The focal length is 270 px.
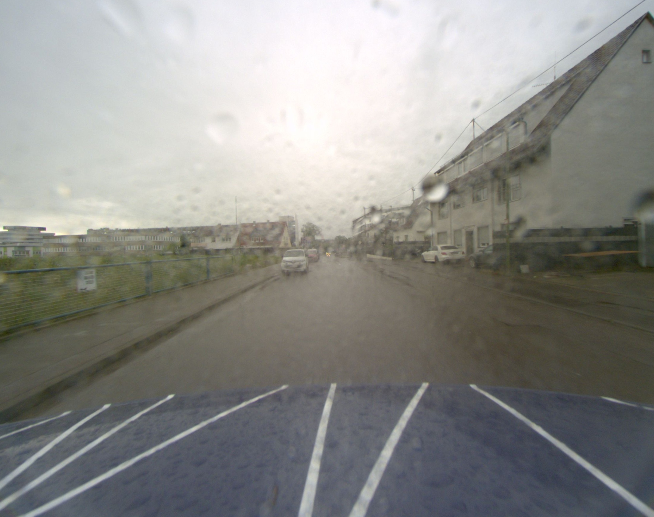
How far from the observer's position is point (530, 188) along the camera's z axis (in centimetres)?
1435

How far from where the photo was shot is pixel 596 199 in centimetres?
1294

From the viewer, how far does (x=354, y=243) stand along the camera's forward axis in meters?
65.6

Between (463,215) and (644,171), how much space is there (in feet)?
32.9

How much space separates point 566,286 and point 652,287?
6.36 feet

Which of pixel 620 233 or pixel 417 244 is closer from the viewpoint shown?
pixel 620 233

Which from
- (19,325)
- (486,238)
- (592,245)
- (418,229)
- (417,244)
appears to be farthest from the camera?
(418,229)

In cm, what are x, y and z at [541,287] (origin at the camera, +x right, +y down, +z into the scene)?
(747, 101, 928)

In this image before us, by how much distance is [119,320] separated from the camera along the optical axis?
6.26 m

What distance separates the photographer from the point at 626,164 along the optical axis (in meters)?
12.9

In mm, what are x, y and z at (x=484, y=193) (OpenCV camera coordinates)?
(11369, -4683, 19076)

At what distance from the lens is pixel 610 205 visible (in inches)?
510

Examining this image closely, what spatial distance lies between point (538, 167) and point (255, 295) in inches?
608

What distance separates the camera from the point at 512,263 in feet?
37.0

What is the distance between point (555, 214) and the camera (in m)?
13.0

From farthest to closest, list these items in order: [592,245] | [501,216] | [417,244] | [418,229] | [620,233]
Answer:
[418,229] → [417,244] → [501,216] → [620,233] → [592,245]

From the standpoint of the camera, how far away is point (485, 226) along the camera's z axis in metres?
18.8

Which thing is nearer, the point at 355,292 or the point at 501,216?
the point at 355,292

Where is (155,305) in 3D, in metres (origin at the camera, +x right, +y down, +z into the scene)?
(-4.90, 1.32, 7.97)

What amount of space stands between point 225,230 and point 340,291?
65744 millimetres

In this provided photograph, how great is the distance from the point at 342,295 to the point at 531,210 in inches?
491

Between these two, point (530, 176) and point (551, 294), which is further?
point (530, 176)

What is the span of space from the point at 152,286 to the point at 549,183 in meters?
17.7
